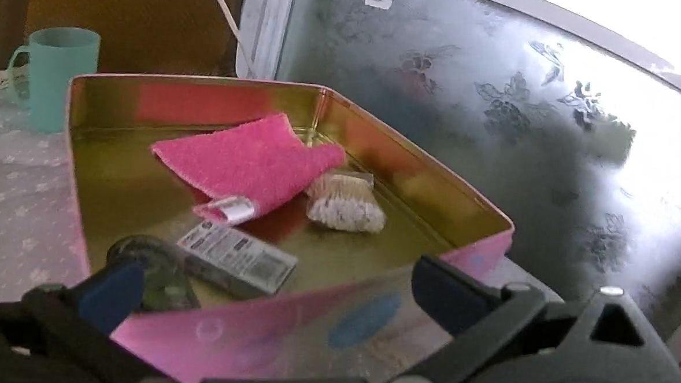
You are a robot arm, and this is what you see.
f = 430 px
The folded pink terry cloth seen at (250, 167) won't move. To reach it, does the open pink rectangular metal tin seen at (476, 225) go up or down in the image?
up

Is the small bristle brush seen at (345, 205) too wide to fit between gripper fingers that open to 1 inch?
Yes

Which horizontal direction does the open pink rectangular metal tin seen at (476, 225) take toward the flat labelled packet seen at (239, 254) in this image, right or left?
left

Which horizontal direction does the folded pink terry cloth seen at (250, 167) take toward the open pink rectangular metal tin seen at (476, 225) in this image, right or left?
right

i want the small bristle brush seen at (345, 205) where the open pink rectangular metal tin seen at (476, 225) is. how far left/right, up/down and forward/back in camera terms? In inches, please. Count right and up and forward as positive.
(4.2, -0.6, -1.1)

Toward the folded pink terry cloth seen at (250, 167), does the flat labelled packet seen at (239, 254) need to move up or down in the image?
up

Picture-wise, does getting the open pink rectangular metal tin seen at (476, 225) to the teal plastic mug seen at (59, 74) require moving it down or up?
up

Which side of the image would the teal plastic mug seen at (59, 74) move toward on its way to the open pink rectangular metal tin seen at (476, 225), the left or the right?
right

